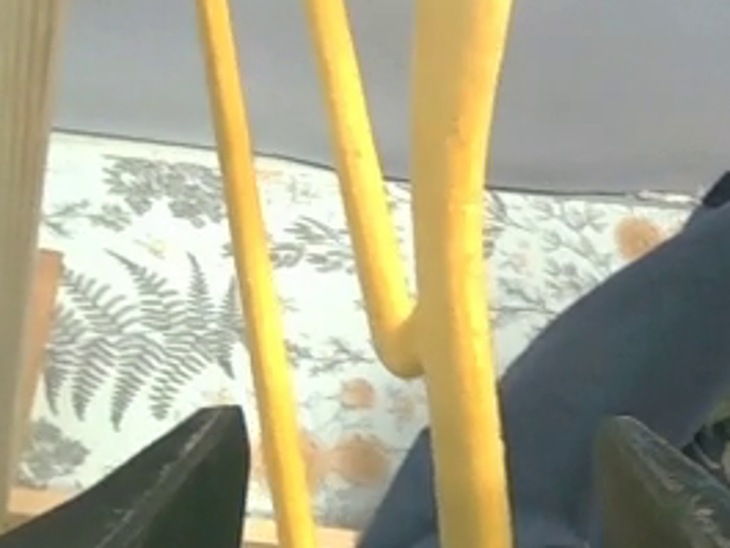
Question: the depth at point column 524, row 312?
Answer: Seen from the camera, point column 524, row 312 lies at a depth of 655 millimeters.

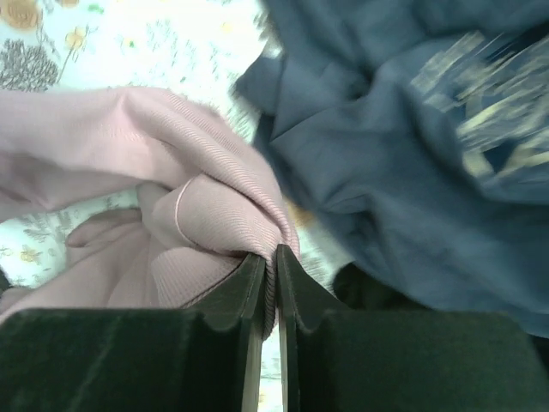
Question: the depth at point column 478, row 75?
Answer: Seen from the camera, point column 478, row 75 lies at a depth of 291 millimeters.

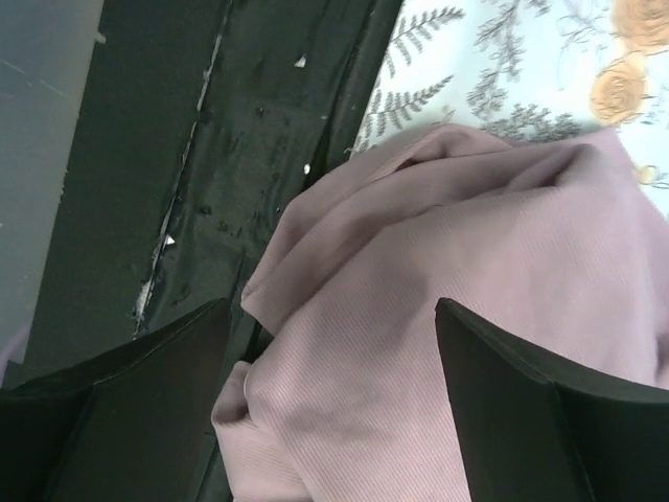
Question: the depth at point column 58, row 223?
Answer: Seen from the camera, point column 58, row 223 lies at a depth of 214 millimeters.

